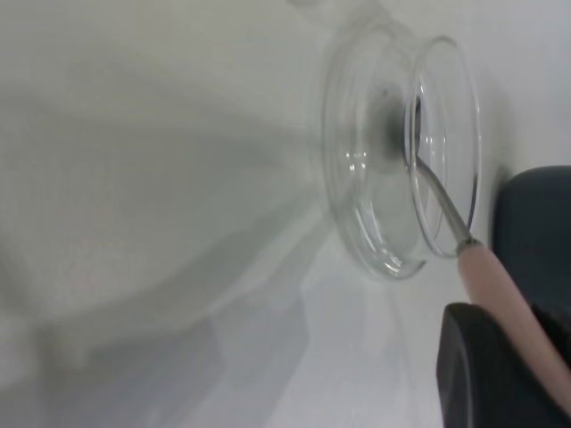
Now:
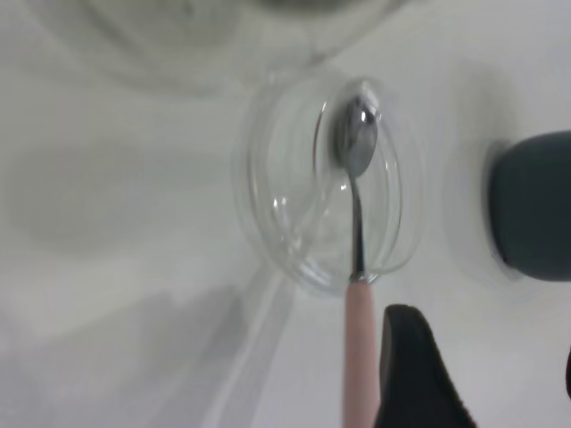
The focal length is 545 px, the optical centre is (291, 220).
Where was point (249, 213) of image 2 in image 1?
[315, 155]
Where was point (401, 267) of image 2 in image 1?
[426, 265]
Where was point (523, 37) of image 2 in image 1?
[529, 73]
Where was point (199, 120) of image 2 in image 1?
[286, 28]
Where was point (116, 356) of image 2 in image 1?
[166, 281]
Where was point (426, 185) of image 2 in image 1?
[453, 185]
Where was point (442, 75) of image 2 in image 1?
[476, 80]
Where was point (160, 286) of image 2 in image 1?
[222, 209]
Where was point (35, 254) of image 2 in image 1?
[100, 118]
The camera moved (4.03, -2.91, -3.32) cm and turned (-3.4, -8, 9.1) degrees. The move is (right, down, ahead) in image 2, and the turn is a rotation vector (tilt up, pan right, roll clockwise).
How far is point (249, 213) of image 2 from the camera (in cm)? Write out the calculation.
In image 1: (315, 155)
Lens distortion: small
Corrected for the turn = (315, 155) rotated by (3.4, 8, -9.1) degrees = (379, 112)
Shift in x = 379 - 249 = 130 px
Pixels from centre = 379 - 291 = 88 px
Depth = (focal length * move right - pixels from centre * move ahead) / shift = (545 * 4.03 - 88 * (-3.32)) / 130 = (2196.35 - (-292.16)) / 130 = 2488.51 / 130 = 19.1 cm
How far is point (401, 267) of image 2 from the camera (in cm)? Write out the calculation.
In image 1: (426, 265)
Lens distortion: small
Corrected for the turn = (426, 265) rotated by (3.4, 8, -9.1) degrees = (513, 205)
Shift in x = 513 - 401 = 112 px
Pixels from centre = 513 - 291 = 222 px
Depth = (focal length * move right - pixels from centre * move ahead) / shift = (545 * 4.03 - 222 * (-3.32)) / 112 = (2196.35 - (-737.04)) / 112 = 2933.39 / 112 = 26.2 cm
